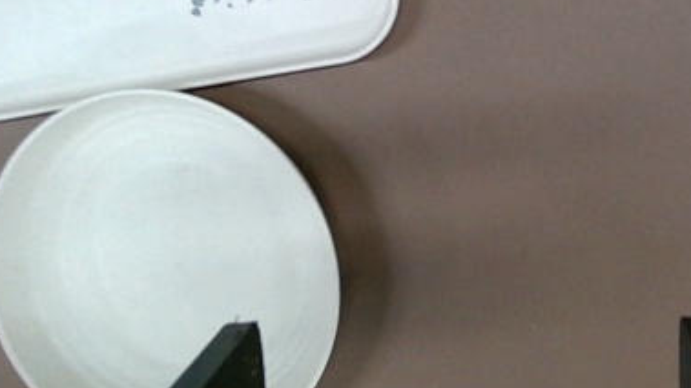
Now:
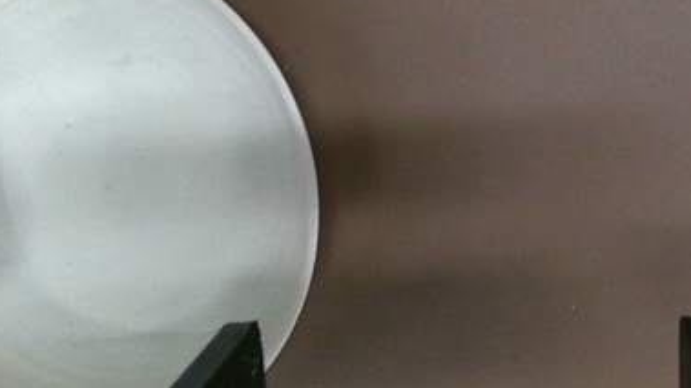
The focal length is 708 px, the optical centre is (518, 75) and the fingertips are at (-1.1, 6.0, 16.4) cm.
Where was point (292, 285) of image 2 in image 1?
[322, 330]
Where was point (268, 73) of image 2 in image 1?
[292, 173]
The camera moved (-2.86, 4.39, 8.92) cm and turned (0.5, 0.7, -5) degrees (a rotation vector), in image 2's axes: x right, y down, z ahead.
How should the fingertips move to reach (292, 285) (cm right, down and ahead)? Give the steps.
In image 1: (322, 330)
Lens distortion: small
Without the rotation = (322, 330) rotated by (-0.5, -0.7, 5) degrees = (290, 319)
Shift in y = 319 - 285 = 34 px
Pixels from centre = 319 - 75 = 244 px
Depth = (focal length × move down - pixels from centre × move ahead) / shift = (708 × 4.39 - 244 × 8.92) / 34 = (3108.12 - 2176.48) / 34 = 931.64 / 34 = 27.4 cm
Right of the camera = (x - centre x) × depth / focal length = (292 - 518) × 27.4 / 708 = -8.7 cm
Down from the camera = (y - centre y) × depth / focal length = (285 - 75) × 27.4 / 708 = 8.1 cm
Offset = (right, down, depth) - fingertips = (-8.7, 8.1, 27.4) - (-1.1, 6.0, 16.4) = (-7.6, 2.1, 11.0) cm
Would the fingertips close on that exact spot? no
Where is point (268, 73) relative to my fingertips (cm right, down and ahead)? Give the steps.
In image 1: (292, 173)
Lens distortion: small
Without the rotation = (292, 173) rotated by (-0.5, -0.7, 5) degrees = (274, 159)
Shift in y = 159 - 73 = 86 px
Pixels from centre = 159 - 75 = 84 px
Depth = (focal length × move down - pixels from centre × move ahead) / shift = (708 × 4.39 - 84 × 8.92) / 86 = (3108.12 - 749.28) / 86 = 2358.84 / 86 = 27.4 cm
Right of the camera = (x - centre x) × depth / focal length = (268 - 518) × 27.4 / 708 = -9.7 cm
Down from the camera = (y - centre y) × depth / focal length = (73 - 75) × 27.4 / 708 = -0.1 cm
Offset = (right, down, depth) - fingertips = (-9.7, -0.1, 27.4) - (-1.1, 6.0, 16.4) = (-8.6, -6.1, 11.0) cm
Would the fingertips close on that exact spot? no
